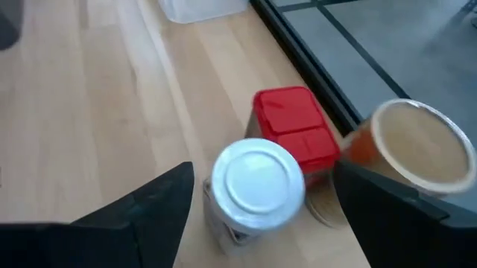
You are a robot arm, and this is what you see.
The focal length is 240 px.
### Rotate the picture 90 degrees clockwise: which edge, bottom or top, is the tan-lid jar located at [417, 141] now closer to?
bottom

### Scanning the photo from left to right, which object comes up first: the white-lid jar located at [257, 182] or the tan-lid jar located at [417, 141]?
the white-lid jar

